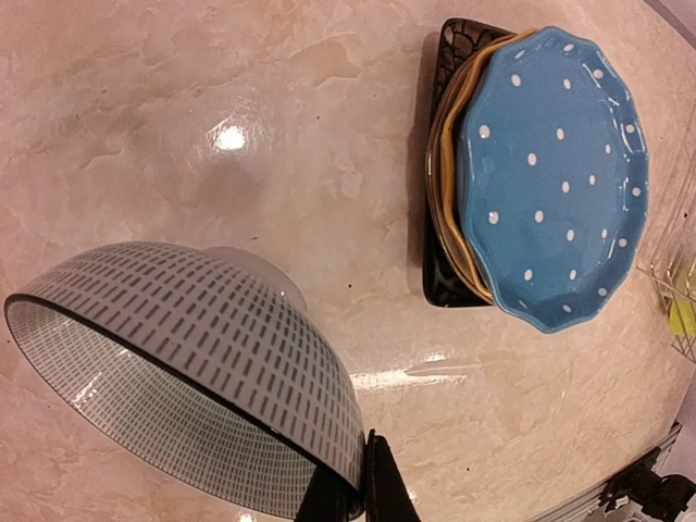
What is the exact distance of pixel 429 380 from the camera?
293 millimetres

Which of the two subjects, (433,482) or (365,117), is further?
(433,482)

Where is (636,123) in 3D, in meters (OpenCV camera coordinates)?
(0.221, -0.107, 0.225)

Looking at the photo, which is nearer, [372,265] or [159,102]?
[159,102]

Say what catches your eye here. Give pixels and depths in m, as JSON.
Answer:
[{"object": "bowl", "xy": [186, 370], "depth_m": 0.051}, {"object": "black square plate", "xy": [440, 285], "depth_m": 0.243}]

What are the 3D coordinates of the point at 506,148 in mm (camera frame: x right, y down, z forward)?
(89, -64, 199)

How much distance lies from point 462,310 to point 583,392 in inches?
9.36

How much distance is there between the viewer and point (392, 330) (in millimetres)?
270

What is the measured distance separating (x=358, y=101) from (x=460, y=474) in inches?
13.90

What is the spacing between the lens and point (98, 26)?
0.164 meters

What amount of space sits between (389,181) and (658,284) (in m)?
0.408

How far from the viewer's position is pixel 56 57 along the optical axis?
0.160 metres

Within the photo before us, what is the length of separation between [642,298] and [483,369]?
0.258 metres

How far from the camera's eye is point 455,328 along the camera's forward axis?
0.287 meters

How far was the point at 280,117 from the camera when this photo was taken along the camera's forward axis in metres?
0.213

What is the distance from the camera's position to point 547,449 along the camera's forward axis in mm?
382

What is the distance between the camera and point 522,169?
206 millimetres
